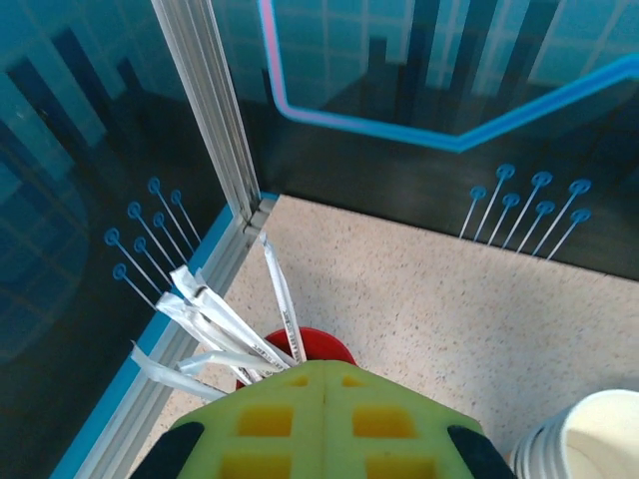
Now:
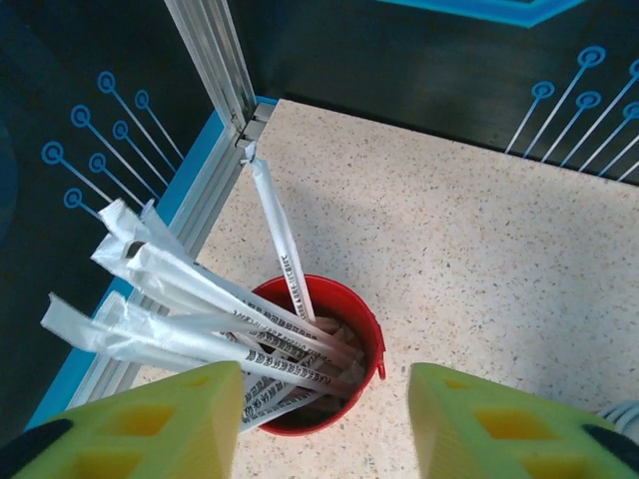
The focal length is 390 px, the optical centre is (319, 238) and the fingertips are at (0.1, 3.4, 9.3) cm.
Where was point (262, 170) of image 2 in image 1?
[271, 250]
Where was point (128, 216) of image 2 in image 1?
[188, 276]
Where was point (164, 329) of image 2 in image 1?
[213, 357]
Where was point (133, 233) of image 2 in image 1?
[190, 287]
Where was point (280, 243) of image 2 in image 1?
[283, 302]
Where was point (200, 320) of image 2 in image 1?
[228, 353]
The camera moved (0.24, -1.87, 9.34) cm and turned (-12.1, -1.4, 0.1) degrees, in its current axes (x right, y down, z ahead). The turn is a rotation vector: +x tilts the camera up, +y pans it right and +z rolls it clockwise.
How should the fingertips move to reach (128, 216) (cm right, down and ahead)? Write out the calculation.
Match in image 1: (188, 276)
Lens distortion: small
Corrected for the turn = (188, 276) rotated by (12.1, 1.4, -0.1) degrees = (198, 194)
Shift in x = 198 - 128 = 70 px
Pixels from centre = 198 - 319 = -121 px
Depth = (focal length * move right - pixels from centre * move ahead) / shift = (390 * 0.24 - (-121) * 9.34) / 70 = (93.6 - (-1130.14)) / 70 = 1223.74 / 70 = 17.5 cm
Right of the camera = (x - centre x) * depth / focal length = (128 - 319) * 17.5 / 390 = -8.6 cm
Down from the camera = (y - centre y) * depth / focal length = (216 - 238) * 17.5 / 390 = -1.0 cm
Offset = (right, down, depth) - fingertips = (-8.6, -1.0, 17.5) - (0.1, 3.4, 9.3) = (-8.7, -4.4, 8.2) cm
Is that point where the fingertips would close? no
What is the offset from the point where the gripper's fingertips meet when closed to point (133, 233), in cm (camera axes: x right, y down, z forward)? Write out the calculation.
Match in image 1: (190, 287)
Lens distortion: small
Corrected for the turn = (190, 287) rotated by (12.1, 1.4, -0.1) degrees = (201, 204)
Shift in x = 201 - 133 = 68 px
Pixels from centre = 201 - 319 = -118 px
Depth = (focal length * move right - pixels from centre * move ahead) / shift = (390 * 0.24 - (-118) * 9.34) / 68 = (93.6 - (-1102.12)) / 68 = 1195.72 / 68 = 17.6 cm
Right of the camera = (x - centre x) * depth / focal length = (133 - 319) * 17.6 / 390 = -8.4 cm
Down from the camera = (y - centre y) * depth / focal length = (233 - 238) * 17.6 / 390 = -0.2 cm
Offset = (right, down, depth) - fingertips = (-8.4, -0.2, 17.6) - (0.1, 3.4, 9.3) = (-8.5, -3.6, 8.3) cm
Is that point where the fingertips would close? no
